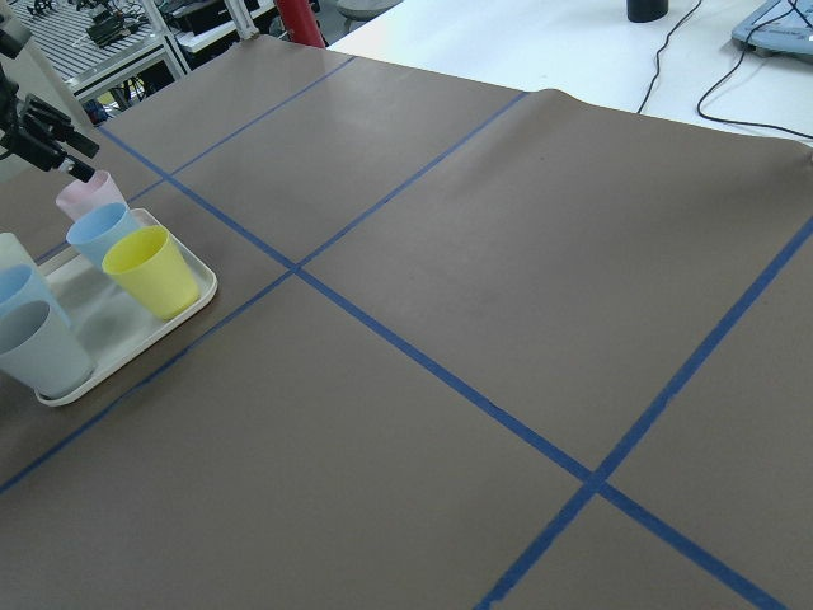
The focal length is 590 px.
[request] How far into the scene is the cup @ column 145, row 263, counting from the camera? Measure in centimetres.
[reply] Depth: 59.5 centimetres.
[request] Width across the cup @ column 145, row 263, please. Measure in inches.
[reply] It measures about 2.7 inches.
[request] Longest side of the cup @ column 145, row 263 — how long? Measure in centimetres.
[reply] I'd guess 9.9 centimetres.
